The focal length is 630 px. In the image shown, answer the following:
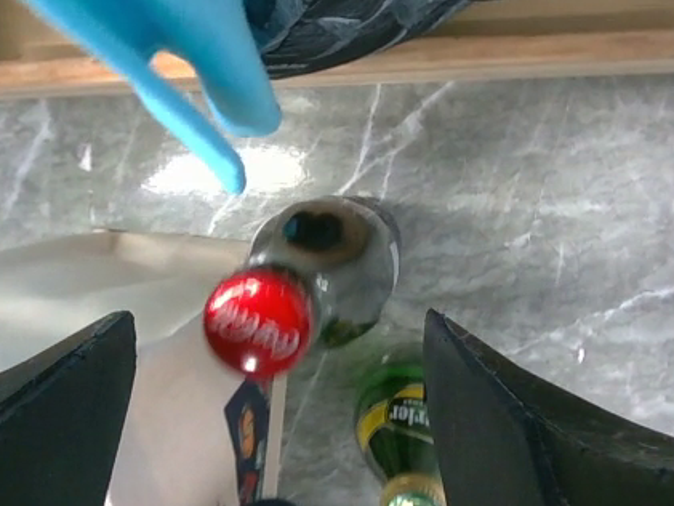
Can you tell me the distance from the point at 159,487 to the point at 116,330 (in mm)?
100

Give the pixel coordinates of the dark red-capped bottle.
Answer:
(333,245)

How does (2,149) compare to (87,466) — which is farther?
(2,149)

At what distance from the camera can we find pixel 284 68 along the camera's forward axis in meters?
0.300

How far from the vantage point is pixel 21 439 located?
8.7cm

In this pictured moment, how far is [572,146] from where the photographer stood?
1.340 ft

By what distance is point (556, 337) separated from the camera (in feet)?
1.377

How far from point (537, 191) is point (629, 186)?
0.185 feet

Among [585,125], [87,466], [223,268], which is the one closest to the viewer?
[87,466]

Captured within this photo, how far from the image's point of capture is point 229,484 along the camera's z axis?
275 mm

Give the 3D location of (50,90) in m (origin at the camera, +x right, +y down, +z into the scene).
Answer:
(-0.194, -0.110, 0.411)

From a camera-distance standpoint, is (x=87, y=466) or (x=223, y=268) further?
(x=223, y=268)

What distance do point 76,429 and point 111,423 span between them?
0.020 meters

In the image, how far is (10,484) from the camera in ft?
0.276

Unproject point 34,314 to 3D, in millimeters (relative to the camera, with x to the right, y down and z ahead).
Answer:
(-118, 24, 237)

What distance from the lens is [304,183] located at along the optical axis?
1.409 feet

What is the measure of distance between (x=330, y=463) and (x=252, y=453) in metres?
0.141

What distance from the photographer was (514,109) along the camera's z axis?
0.410m
